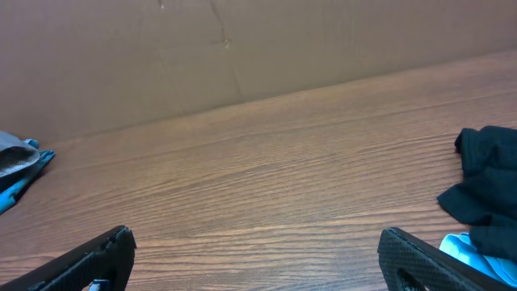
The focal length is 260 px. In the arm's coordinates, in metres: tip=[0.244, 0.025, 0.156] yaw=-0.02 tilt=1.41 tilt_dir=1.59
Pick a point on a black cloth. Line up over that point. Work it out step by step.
Black cloth: pixel (478, 201)
Going straight down, the gripper lands: below the picture
Gap right in the picture ≈ 0.189 m
Gap up in the picture ≈ 0.125 m
Picture right, in the arm's axes = (cos(yaw), sin(yaw)) = (cos(-0.02), sin(-0.02)) = (1.000, -0.020)
Picture up, in the arm's axes = (-sin(yaw), cos(yaw)) = (0.020, 1.000)
Move = gap right · picture right + gap up · picture up = 0.189 · (1.000, -0.020) + 0.125 · (0.020, 1.000) = (0.192, 0.121) m
New position = tip + move = (0.244, 0.025) + (0.192, 0.121) = (0.436, 0.146) m
Length of the move = √(0.192² + 0.121²) = 0.227 m
Lined up already (within 0.02 m)? 0.227 ≥ 0.02, so no
